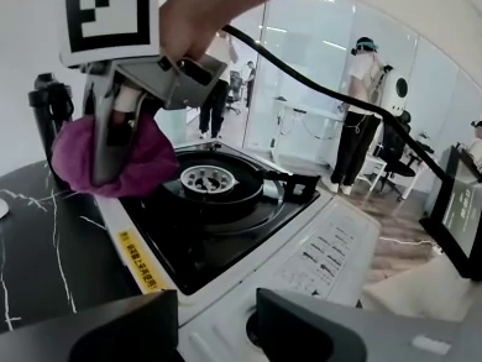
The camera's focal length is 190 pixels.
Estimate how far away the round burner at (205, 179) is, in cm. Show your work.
Real size ≈ 6.9 cm
Edges: (179, 179), (236, 179)
Size in the image = 236 - 179 = 57 px
Distance from the camera = focal length * real size / size in the image = 190 * 6.9 / 57 = 23.0 cm
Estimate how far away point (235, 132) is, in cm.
290.8
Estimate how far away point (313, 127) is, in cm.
250.9
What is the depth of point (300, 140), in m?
2.656
